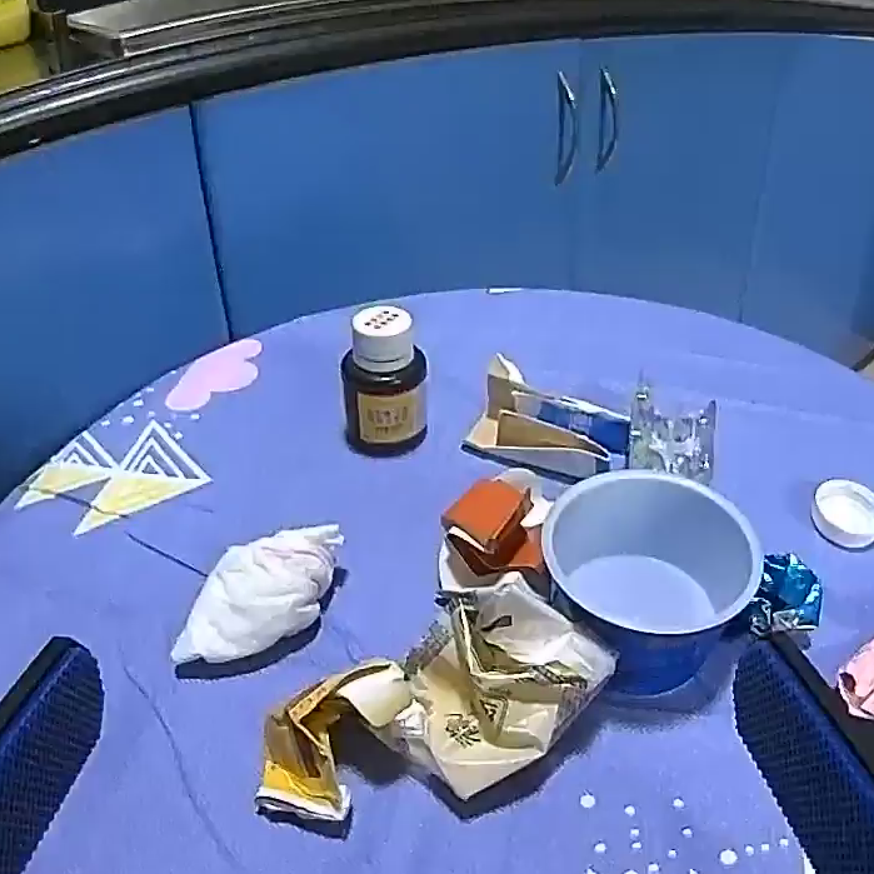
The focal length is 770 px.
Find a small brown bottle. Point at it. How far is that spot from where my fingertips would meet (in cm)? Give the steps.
Where the fingertips would meet: pixel (413, 639), depth: about 13.1 cm
Small brown bottle: pixel (380, 370), depth: about 37.9 cm
Ahead = object depth - fingertip depth = 37.9 - 13.1 = 24.8 cm
Right of the fingertips: about -1.7 cm
Down from the fingertips: about -6.8 cm
Total distance = sqrt(ahead^2 + right^2 + down^2) = sqrt(24.8^2 + (-1.7)^2 + (-6.8)^2) = 25.8 cm
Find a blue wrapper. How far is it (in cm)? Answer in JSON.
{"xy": [790, 590], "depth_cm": 28.2}
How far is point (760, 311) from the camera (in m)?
1.07
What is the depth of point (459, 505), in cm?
33.0
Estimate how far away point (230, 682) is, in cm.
29.3
